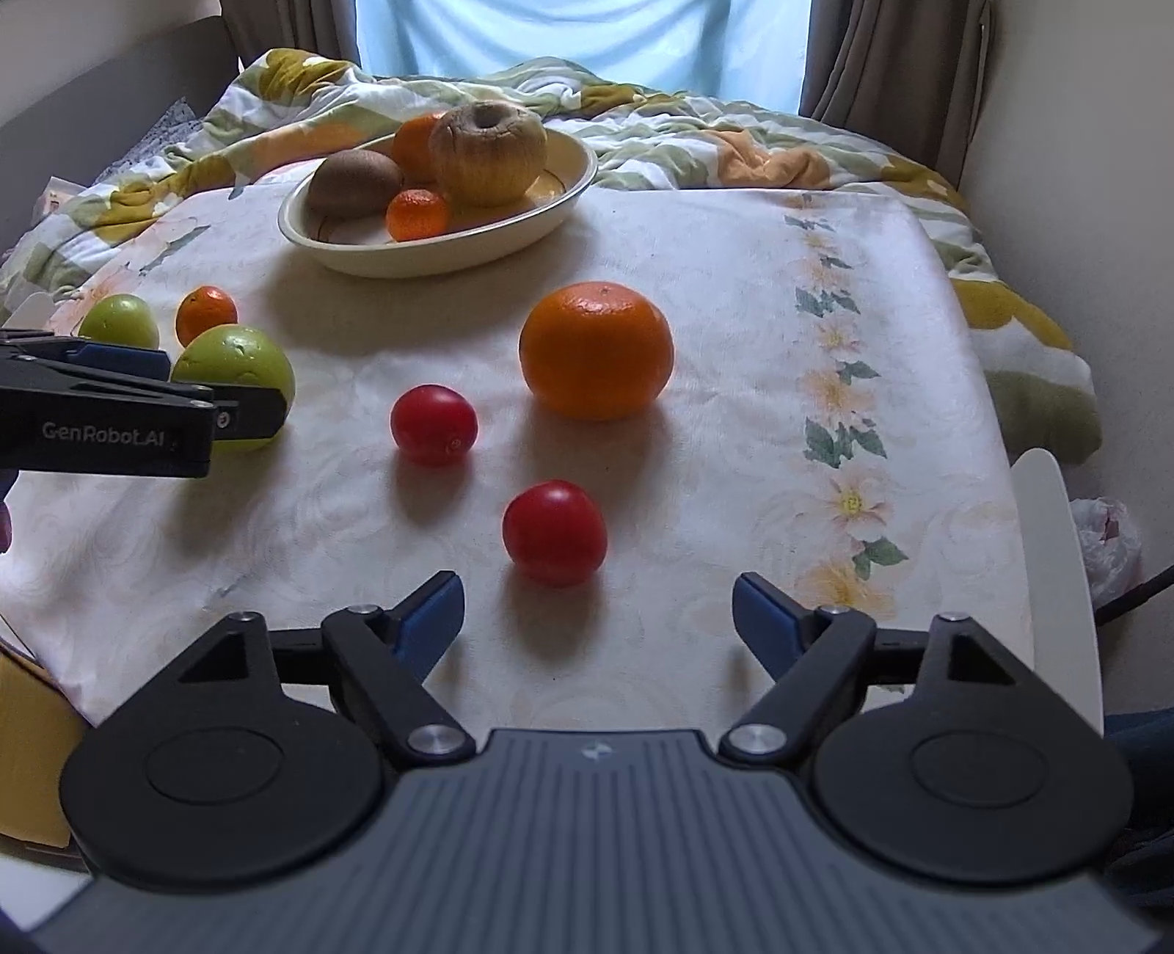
How wide is the large orange at (596,346), so I know how far to open the claw?
2.2 in.
Ranking the bowl and the large orange at (596,346) by distance from the camera, which comes out farther?
The bowl.
